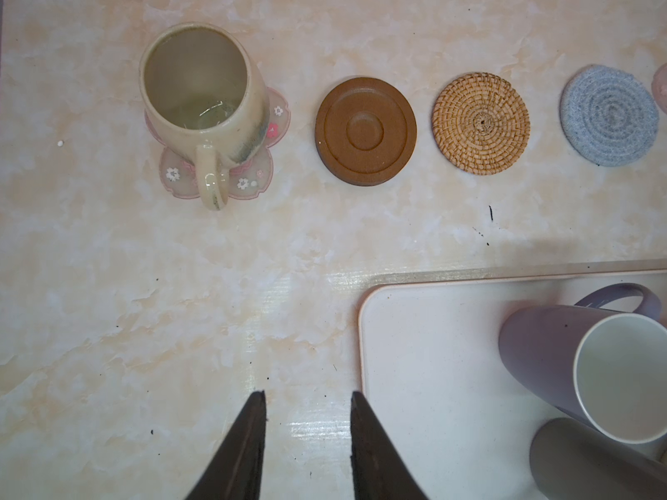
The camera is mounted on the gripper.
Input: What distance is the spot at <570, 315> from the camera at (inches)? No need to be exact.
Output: Approx. 10 in
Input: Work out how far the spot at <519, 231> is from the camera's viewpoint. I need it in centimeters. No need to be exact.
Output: Approx. 33 cm
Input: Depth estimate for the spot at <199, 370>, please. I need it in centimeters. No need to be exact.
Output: Approx. 27 cm
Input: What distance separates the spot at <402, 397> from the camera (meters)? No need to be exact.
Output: Approx. 0.29 m
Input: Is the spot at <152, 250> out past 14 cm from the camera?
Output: Yep
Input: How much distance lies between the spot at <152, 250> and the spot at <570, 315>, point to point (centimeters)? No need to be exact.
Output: Approx. 39 cm
